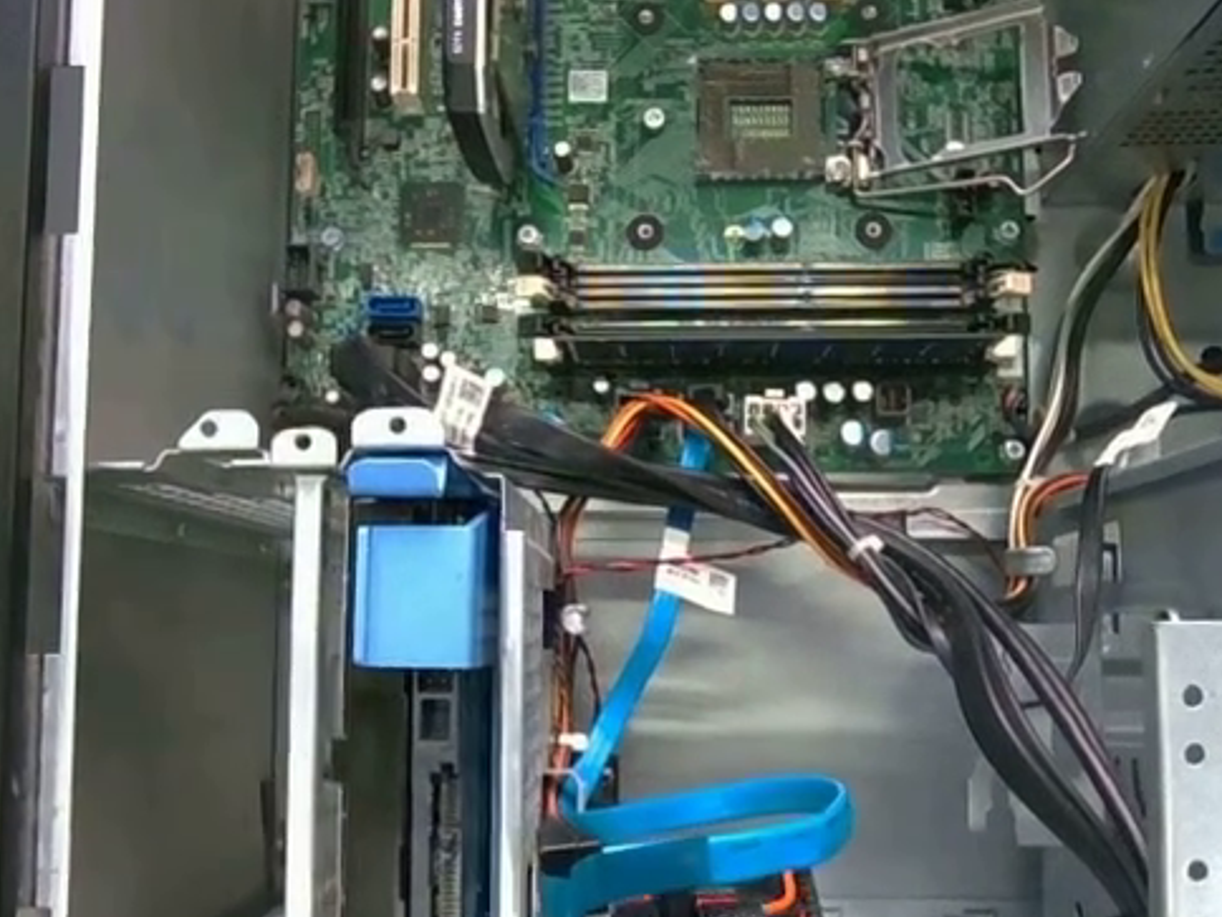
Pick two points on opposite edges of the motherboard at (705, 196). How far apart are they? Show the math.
Actual span ~ 24.6 cm
Edges: (293, 173), (1029, 215)
Span in the image = sqrt((1029 - 293)**2 + (215 - 173)**2) = 737 px
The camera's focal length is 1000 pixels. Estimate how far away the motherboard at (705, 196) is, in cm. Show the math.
Depth = focal length * actual span / span in the image = 1000 * 24.6 / 737 = 33.4 cm
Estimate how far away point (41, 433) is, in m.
0.180
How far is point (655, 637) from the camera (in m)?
0.275
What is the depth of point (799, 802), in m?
0.205
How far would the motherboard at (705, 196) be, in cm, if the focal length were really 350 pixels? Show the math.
Depth = focal length * actual span / span in the image = 350 * 24.6 / 737 = 11.7 cm
